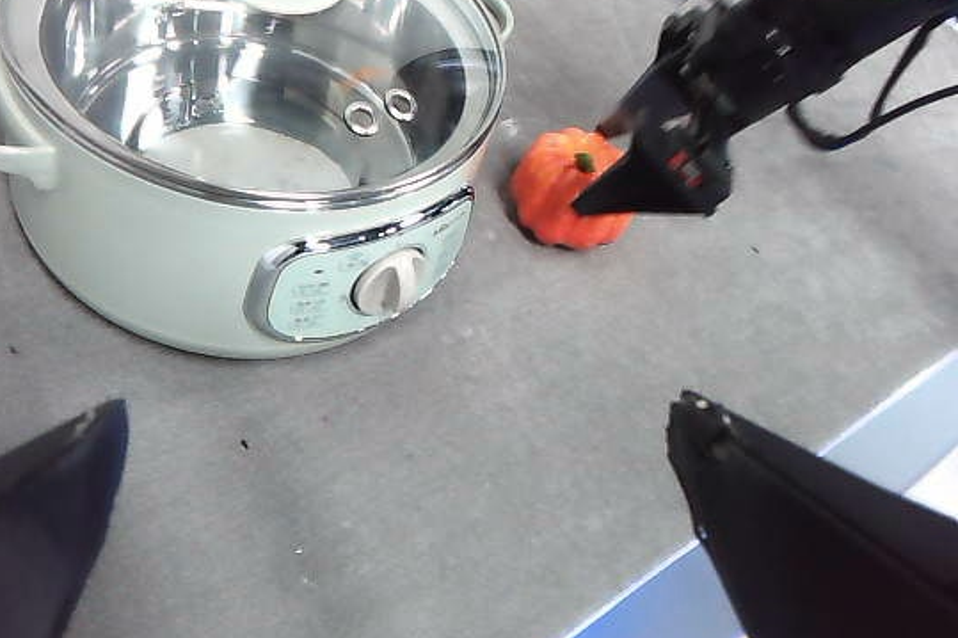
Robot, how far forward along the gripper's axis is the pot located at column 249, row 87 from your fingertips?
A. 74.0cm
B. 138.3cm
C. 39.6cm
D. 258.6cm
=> C
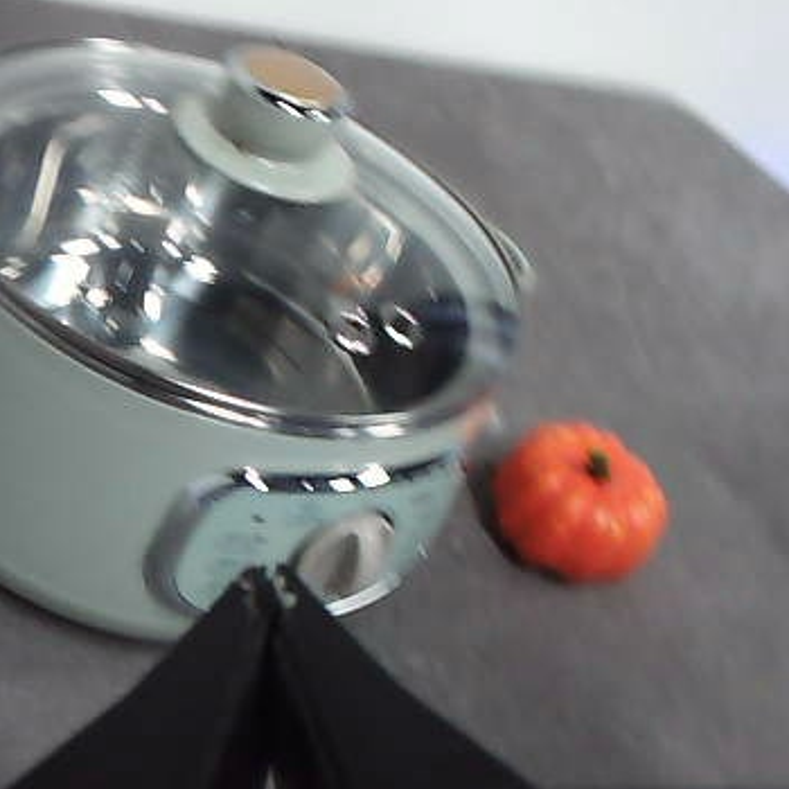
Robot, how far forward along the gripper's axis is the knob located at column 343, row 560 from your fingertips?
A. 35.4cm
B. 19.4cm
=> B
